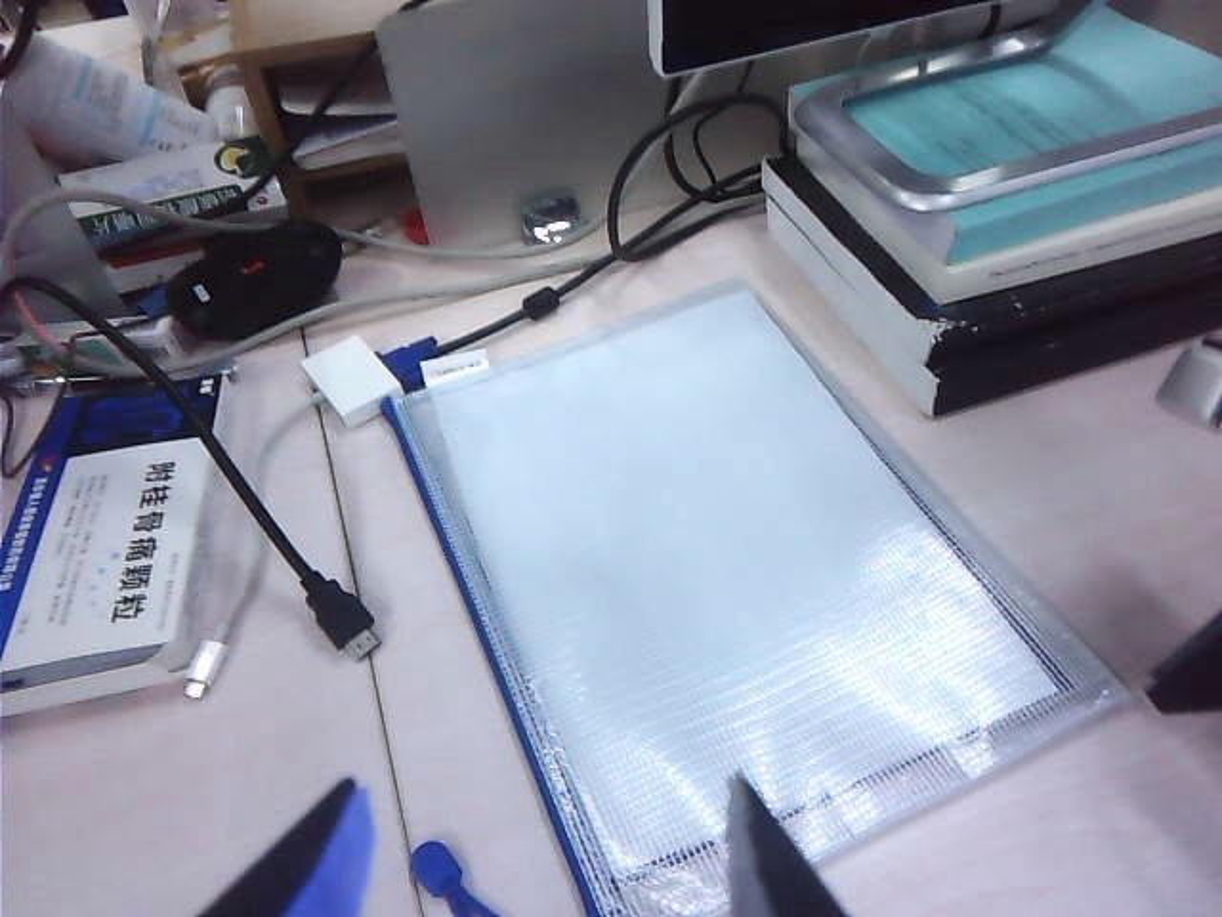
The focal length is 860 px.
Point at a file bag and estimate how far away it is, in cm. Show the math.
Pixel: (736, 574)
Edges: (496, 683), (946, 501)
Size in pixels = √((946 - 496)² + (683 - 501)²) = 485 px
Real size ≈ 24.4 cm
Distance from the camera = focal length · real size / size in pixels = 860 · 24.4 / 485 = 43.3 cm
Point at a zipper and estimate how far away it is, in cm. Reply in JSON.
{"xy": [487, 627], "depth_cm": 40.8}
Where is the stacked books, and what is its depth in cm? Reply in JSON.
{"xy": [993, 211], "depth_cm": 45.7}
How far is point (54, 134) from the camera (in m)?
0.562
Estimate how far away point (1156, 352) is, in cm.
51.7
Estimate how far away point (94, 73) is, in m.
0.569
